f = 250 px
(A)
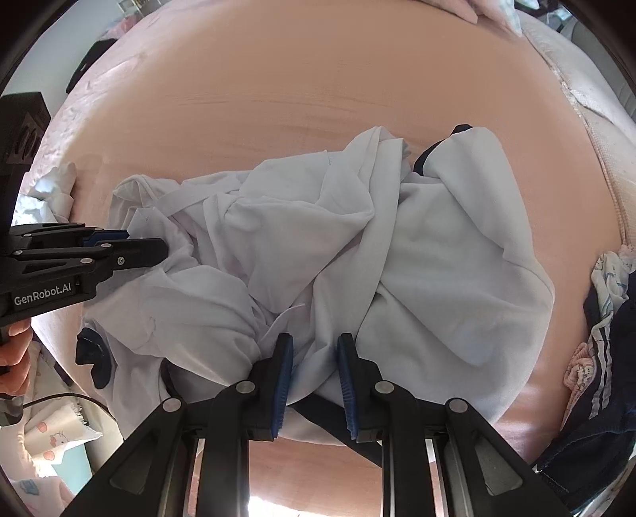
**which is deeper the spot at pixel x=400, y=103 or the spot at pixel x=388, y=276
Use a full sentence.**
Of the spot at pixel x=400, y=103 and the spot at pixel x=388, y=276, the camera is farther from the spot at pixel x=400, y=103.

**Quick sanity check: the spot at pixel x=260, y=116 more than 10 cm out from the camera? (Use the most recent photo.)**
yes

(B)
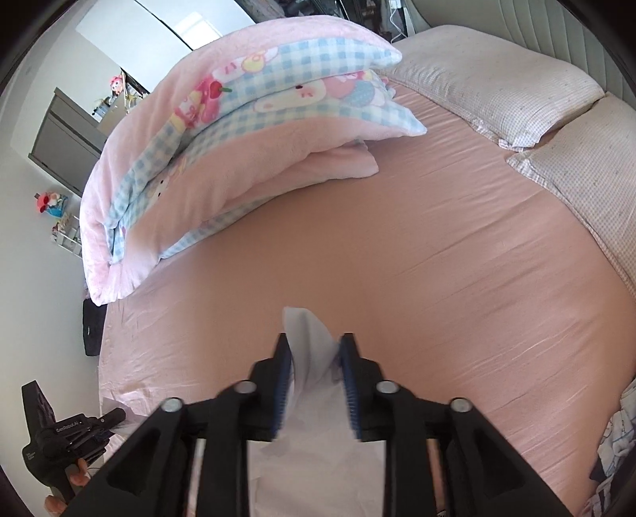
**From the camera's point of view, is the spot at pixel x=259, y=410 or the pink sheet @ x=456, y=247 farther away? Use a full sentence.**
Checking the pink sheet @ x=456, y=247 against the spot at pixel x=259, y=410, the farther from the camera turns out to be the pink sheet @ x=456, y=247.

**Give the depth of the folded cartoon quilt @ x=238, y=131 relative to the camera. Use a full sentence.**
Along the camera's viewing axis, the folded cartoon quilt @ x=238, y=131 is 31.2 cm out.

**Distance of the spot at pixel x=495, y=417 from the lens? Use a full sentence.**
The spot at pixel x=495, y=417 is at a depth of 17.1 cm.

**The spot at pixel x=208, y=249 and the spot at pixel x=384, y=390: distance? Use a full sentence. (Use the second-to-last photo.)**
The distance from the spot at pixel x=208, y=249 to the spot at pixel x=384, y=390 is 11.6 cm.

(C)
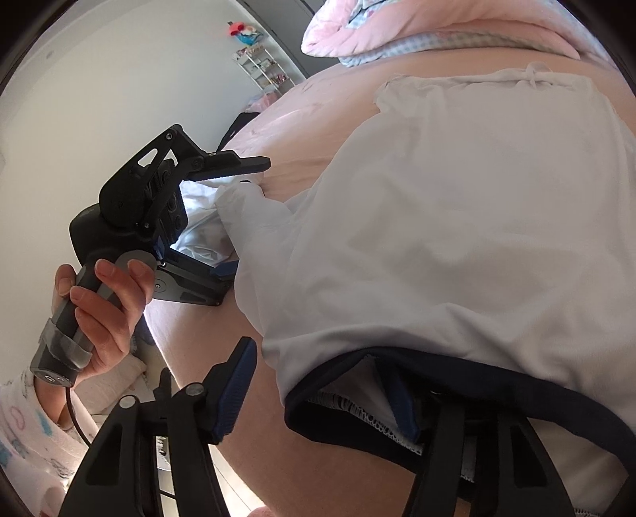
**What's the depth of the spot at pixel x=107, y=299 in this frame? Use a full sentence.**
In this image, the depth of the spot at pixel x=107, y=299 is roughly 11.7 cm.

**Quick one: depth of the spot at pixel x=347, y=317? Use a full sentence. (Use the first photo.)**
The spot at pixel x=347, y=317 lies at roughly 12.0 cm from the camera.

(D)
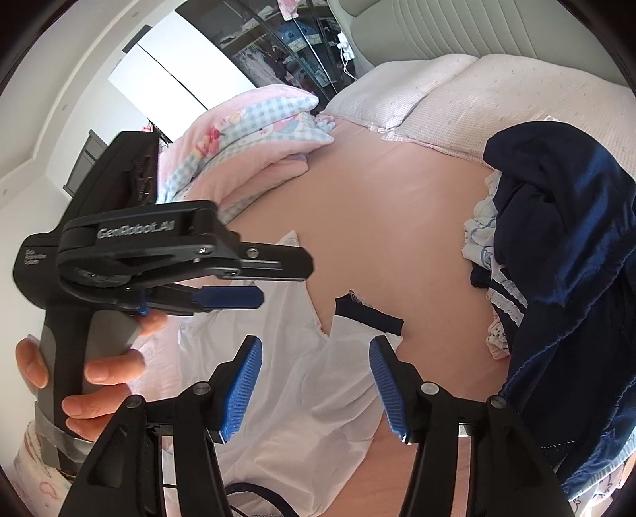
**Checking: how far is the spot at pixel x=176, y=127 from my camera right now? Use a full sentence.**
The spot at pixel x=176, y=127 lies at roughly 149.3 cm from the camera.

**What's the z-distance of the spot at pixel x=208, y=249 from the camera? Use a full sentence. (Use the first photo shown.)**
The spot at pixel x=208, y=249 lies at roughly 13.1 cm from the camera.

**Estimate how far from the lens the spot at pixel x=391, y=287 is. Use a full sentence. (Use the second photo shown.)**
Seen from the camera, the spot at pixel x=391, y=287 lies at a depth of 29.5 cm.

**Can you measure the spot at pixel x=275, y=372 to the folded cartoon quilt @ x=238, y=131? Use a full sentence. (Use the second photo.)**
Going straight from the spot at pixel x=275, y=372 to the folded cartoon quilt @ x=238, y=131 covers 35.8 cm.

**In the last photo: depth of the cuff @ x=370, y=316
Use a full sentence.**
Judging by eye, the cuff @ x=370, y=316 is 21.0 cm from the camera.

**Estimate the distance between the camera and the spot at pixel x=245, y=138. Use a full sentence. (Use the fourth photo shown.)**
The spot at pixel x=245, y=138 lies at roughly 62.3 cm from the camera.

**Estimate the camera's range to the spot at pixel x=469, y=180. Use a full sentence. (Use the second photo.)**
Measured from the camera, the spot at pixel x=469, y=180 is 29.5 cm away.

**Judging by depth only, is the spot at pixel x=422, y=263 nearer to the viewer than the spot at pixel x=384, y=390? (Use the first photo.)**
no

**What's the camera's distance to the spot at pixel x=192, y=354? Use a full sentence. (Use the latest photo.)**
The camera sees the spot at pixel x=192, y=354 at a depth of 44.2 cm.

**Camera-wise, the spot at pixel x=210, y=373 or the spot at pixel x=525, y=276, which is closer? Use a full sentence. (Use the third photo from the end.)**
When the spot at pixel x=210, y=373 and the spot at pixel x=525, y=276 are compared by distance to the camera, the closer is the spot at pixel x=525, y=276.

